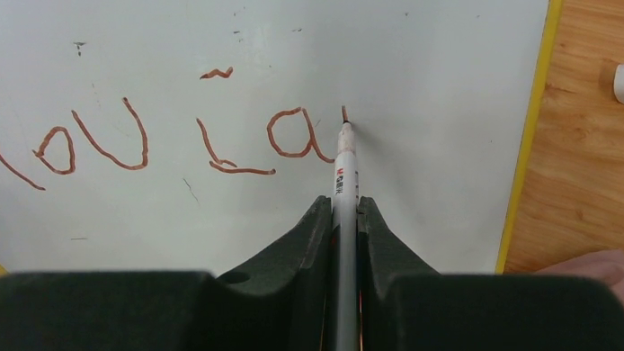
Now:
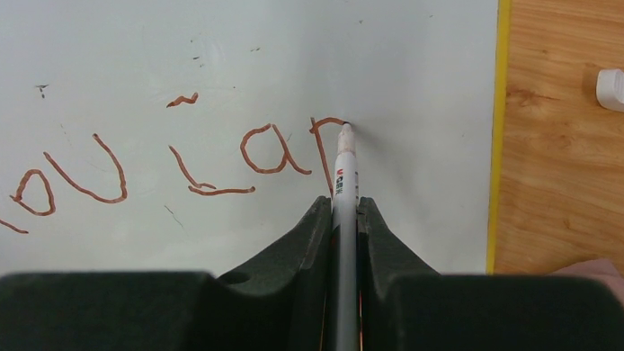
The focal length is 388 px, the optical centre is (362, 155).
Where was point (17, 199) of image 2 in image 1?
[39, 154]
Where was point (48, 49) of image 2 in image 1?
[87, 0]
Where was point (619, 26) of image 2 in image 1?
out of view
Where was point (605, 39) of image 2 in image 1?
[622, 35]
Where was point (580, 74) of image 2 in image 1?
[597, 68]
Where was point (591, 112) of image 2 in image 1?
[607, 107]
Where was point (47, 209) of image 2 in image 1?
[67, 168]
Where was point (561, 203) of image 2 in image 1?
[574, 195]
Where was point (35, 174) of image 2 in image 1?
[60, 131]
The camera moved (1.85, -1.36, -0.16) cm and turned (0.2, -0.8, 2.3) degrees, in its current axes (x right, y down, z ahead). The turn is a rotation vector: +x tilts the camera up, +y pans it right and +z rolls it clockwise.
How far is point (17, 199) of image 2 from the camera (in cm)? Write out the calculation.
In image 1: (39, 154)
Lens distortion: small
With the camera's turn undone = (39, 154) rotated by (-0.2, 0.8, -2.3) degrees = (48, 168)
Parallax in x = 48 - 17 = 31 px
Pixels from centre = 48 - 362 = -314 px
Depth = (focal length * move right - pixels from centre * move ahead) / parallax = (388 * 1.85 - (-314) * (-0.16)) / 31 = (717.8 - 50.24) / 31 = 667.56 / 31 = 21.5 cm
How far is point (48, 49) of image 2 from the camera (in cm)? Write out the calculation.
In image 1: (87, 0)
Lens distortion: small
With the camera's turn undone = (87, 0) rotated by (-0.2, 0.8, -2.3) degrees = (90, 14)
Parallax in x = 90 - 48 = 42 px
Pixels from centre = 90 - 362 = -272 px
Depth = (focal length * move right - pixels from centre * move ahead) / parallax = (388 * 1.85 - (-272) * (-0.16)) / 42 = (717.8 - 43.52) / 42 = 674.28 / 42 = 16.1 cm
